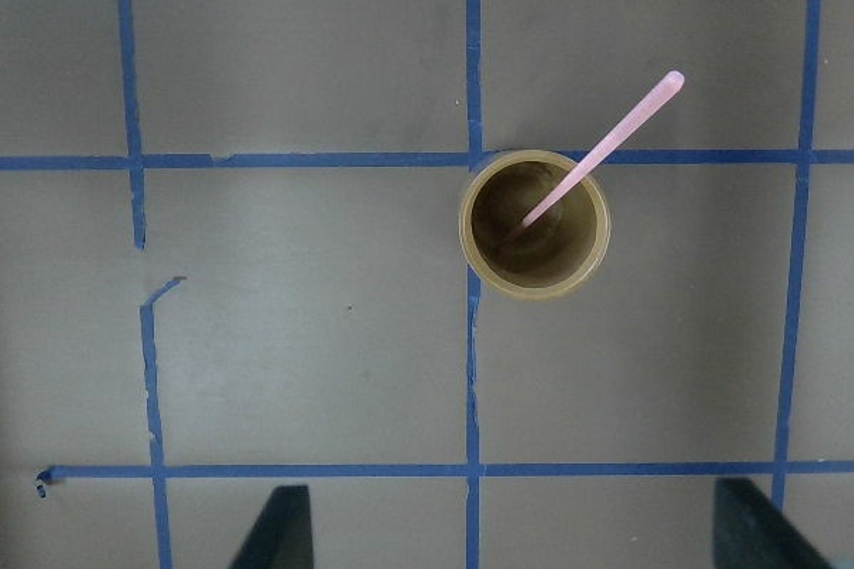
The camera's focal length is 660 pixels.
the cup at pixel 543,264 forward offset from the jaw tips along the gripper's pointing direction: 27.9 cm
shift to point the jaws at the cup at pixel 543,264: Right by 4.3 cm, then up by 2.2 cm
